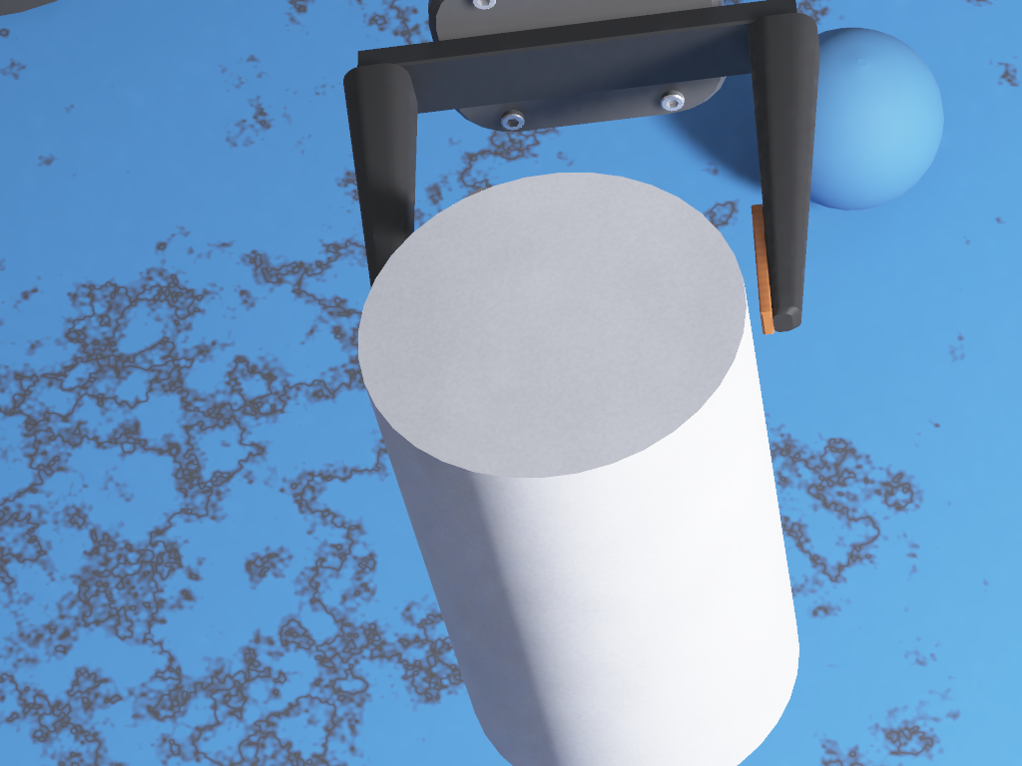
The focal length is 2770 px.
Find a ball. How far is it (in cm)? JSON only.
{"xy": [871, 120], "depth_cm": 83.4}
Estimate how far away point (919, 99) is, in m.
0.84
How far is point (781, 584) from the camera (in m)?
0.51
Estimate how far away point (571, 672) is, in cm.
48.5
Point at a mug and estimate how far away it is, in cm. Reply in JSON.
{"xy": [588, 471], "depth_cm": 43.8}
